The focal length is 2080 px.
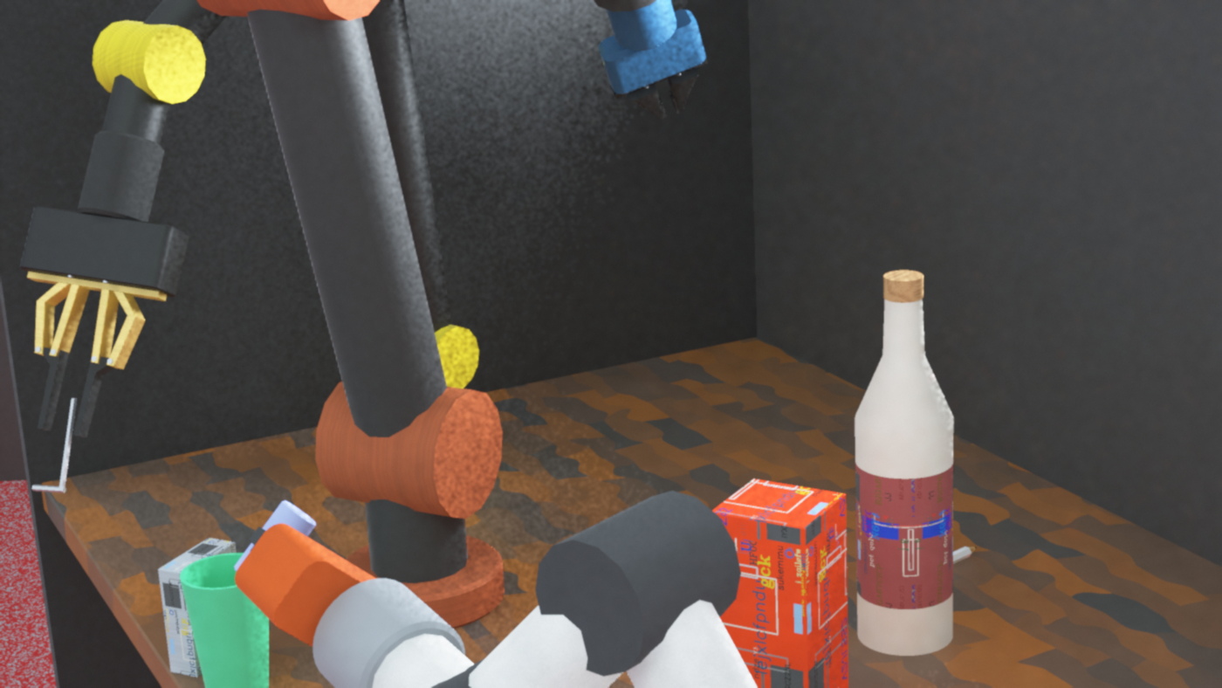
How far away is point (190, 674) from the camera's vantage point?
166.5 centimetres

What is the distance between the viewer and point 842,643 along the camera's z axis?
1480mm

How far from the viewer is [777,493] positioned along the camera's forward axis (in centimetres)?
145.8

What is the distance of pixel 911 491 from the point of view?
159.7 cm

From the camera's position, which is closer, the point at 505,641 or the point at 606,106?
the point at 505,641

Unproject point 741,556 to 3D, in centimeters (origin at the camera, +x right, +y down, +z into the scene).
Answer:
(9.0, 14.6, 143.1)

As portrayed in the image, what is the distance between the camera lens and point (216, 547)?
1.680 metres

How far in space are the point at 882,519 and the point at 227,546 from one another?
526mm

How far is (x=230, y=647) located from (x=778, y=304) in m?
0.966

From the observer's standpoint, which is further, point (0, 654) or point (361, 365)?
point (0, 654)

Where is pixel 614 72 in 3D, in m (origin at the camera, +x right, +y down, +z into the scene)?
(0.003, -0.265, 2.029)

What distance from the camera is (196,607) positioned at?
158.2 cm

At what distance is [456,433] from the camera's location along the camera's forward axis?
5.551 feet

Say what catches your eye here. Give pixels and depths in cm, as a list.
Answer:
- bottle [904,489]: 159.7 cm

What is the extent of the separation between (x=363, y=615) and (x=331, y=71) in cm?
48.8

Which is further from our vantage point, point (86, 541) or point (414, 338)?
point (86, 541)

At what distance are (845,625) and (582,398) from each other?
2.681 feet

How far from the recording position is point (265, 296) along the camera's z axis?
7.056 ft
